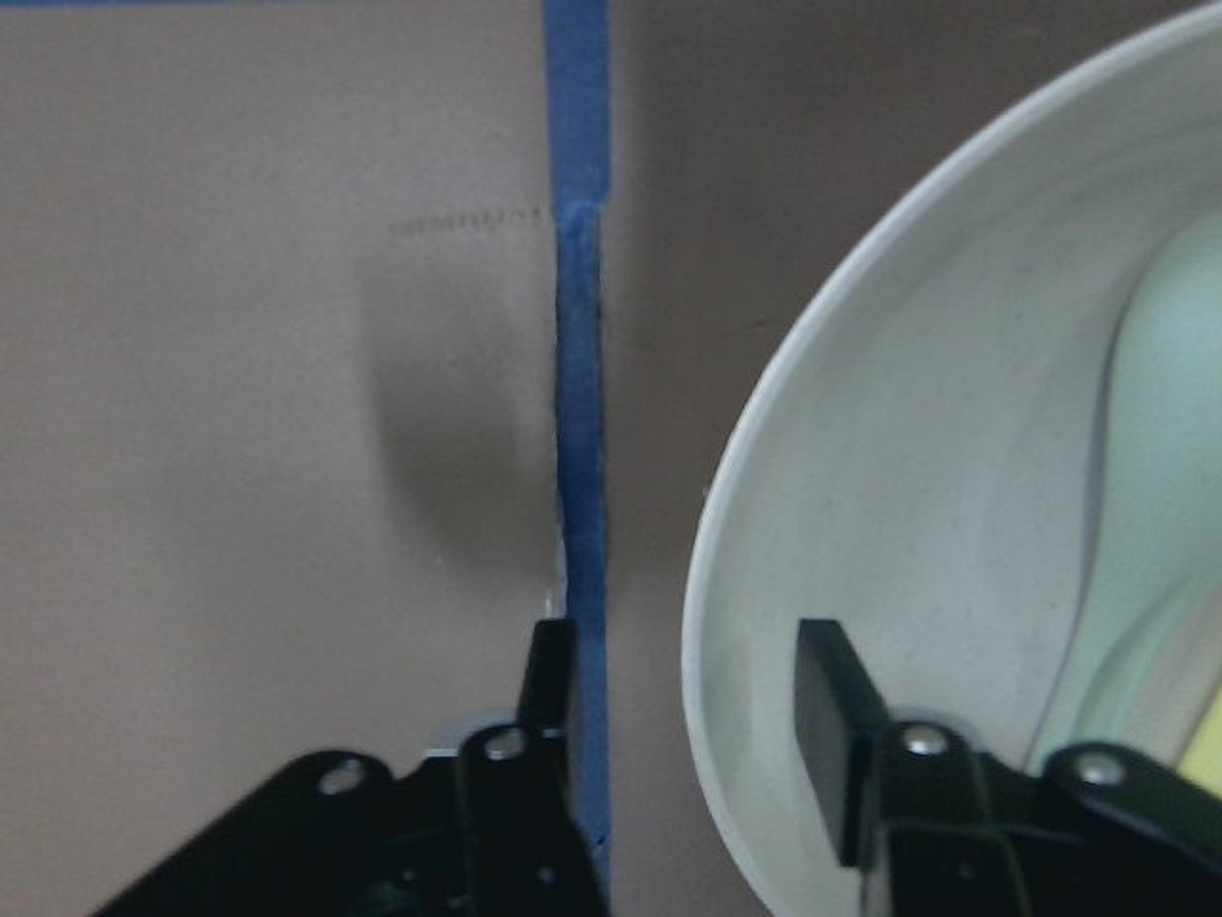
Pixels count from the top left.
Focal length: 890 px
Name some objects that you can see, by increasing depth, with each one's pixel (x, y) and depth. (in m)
blue tape: [577, 65], 0.142 m
light green spoon: [1156, 570], 0.164 m
white bowl: [913, 467], 0.166 m

